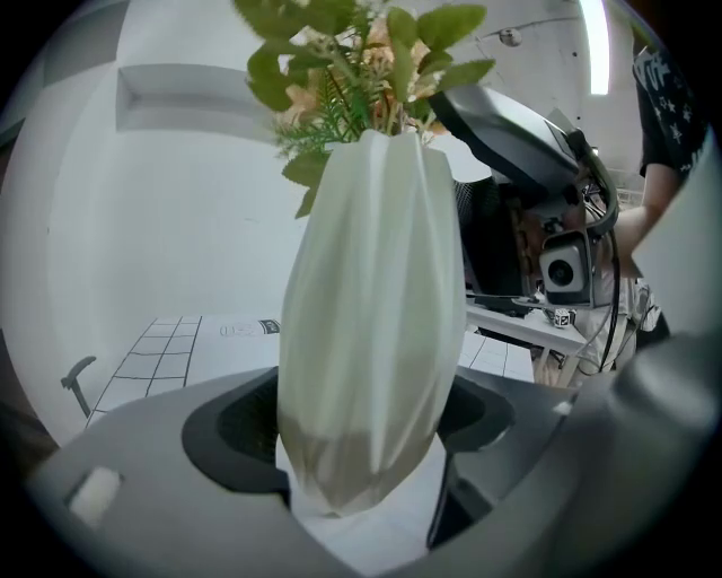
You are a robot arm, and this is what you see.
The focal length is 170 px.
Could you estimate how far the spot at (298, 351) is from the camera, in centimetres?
7.5 centimetres.
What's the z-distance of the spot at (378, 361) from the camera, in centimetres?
6.7 centimetres.
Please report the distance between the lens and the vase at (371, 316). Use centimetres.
6.7 centimetres.
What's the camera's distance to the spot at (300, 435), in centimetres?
7.5 centimetres.
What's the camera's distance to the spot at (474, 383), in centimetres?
7.2 centimetres.
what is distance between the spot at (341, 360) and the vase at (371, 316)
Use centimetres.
2.4 centimetres.
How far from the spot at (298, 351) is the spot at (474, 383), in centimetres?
9.2 centimetres.
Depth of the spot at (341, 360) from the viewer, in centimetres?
6.9 centimetres.
